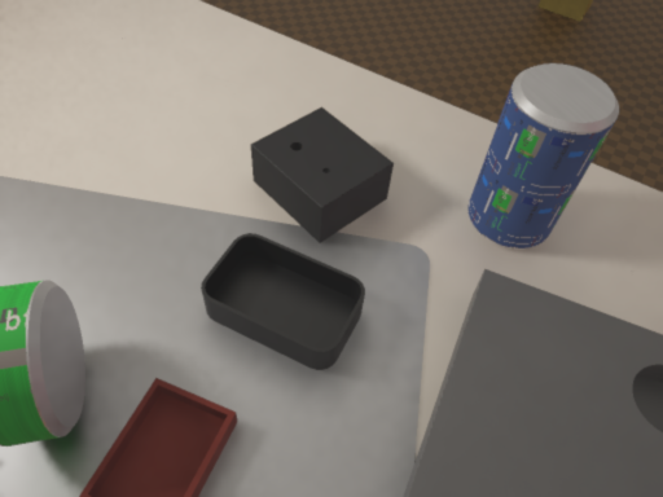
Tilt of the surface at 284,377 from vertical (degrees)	90
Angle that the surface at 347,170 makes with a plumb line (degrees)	90
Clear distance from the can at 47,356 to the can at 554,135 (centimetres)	28
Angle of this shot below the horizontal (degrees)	53
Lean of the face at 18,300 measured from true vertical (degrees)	73
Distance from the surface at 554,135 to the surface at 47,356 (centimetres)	31
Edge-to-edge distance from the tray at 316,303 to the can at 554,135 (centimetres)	11
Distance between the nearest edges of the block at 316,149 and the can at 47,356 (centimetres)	16
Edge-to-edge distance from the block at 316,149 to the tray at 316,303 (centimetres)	3
